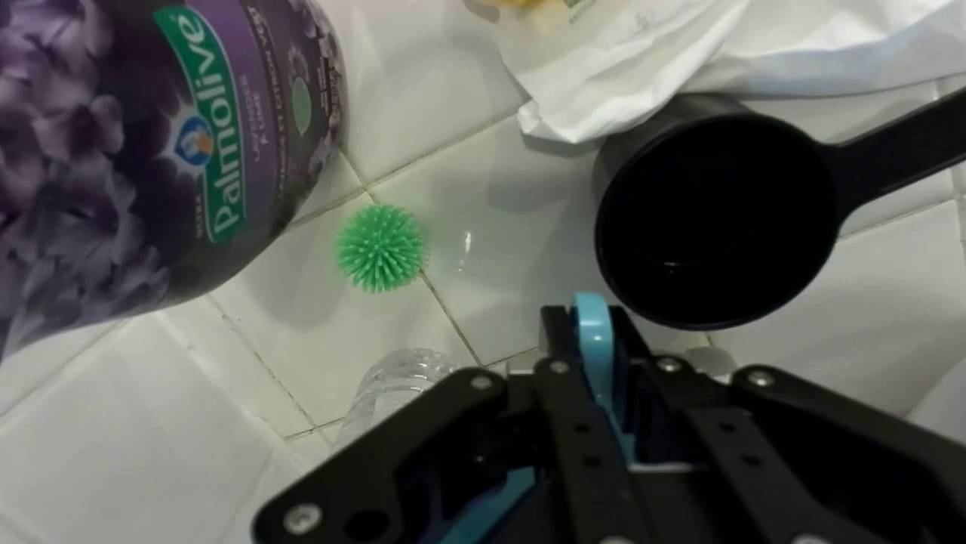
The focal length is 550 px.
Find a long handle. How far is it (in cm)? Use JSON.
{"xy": [902, 151], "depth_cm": 16.5}
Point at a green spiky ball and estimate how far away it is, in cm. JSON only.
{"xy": [382, 248], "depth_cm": 23.6}
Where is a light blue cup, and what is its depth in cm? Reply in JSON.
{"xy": [596, 352], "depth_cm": 15.1}
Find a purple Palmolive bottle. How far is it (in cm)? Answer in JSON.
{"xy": [226, 136], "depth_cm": 15.0}
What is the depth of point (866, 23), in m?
0.182
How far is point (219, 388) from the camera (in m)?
0.314
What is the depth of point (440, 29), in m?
0.220
